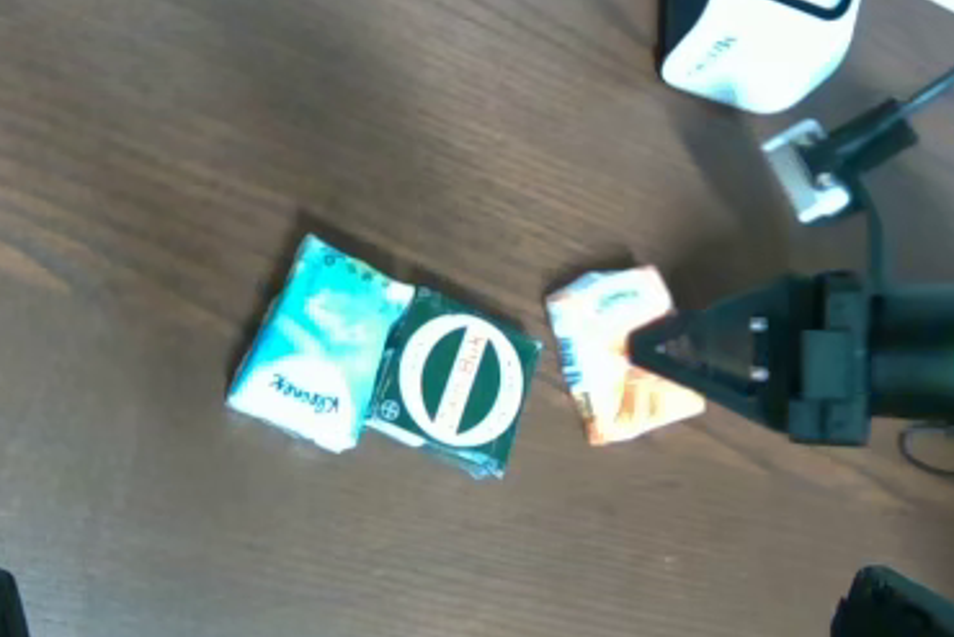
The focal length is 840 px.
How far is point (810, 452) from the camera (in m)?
0.445
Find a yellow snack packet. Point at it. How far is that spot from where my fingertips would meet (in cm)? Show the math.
Where the fingertips would meet: at (417, 618), depth ≈ 9.5 cm
Yellow snack packet: at (609, 303), depth ≈ 39.5 cm
Forward = object depth - fingertip depth = 39.5 - 9.5 = 30.0 cm
Right of the fingertips ≈ 8.7 cm
Down from the fingertips ≈ -4.3 cm
Straight-line distance = √(forward² + right² + down²) = √(30.0² + 8.7² + (-4.3)²) = 31.5 cm
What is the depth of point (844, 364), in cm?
31.8
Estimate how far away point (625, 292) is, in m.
0.395
